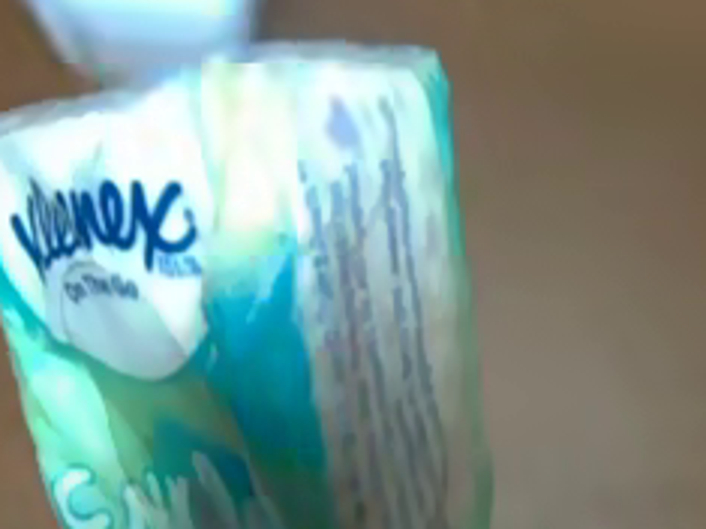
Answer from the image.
**Question:** the depth at the spot at pixel (569, 389)? Answer in a sentence.
**Answer:** The distance between the lens and the spot at pixel (569, 389) is 393 mm.

**Question:** How far away does the spot at pixel (542, 335) sit from the point where this was shot? Answer in a sentence.
**Answer:** The camera depth at the spot at pixel (542, 335) is 400 mm.

**Question:** How far is the spot at pixel (19, 434) from where the picture was taken? Answer in a sentence.
**Answer:** The spot at pixel (19, 434) has a depth from the camera of 394 mm.

**Question:** The spot at pixel (533, 512) is how far from the camera? Answer in a sentence.
**Answer:** The range from the camera to the spot at pixel (533, 512) is 380 mm.

**Question:** From the camera, how far is the spot at pixel (554, 28)? Answer in a sentence.
**Answer:** The distance between the lens and the spot at pixel (554, 28) is 437 mm.

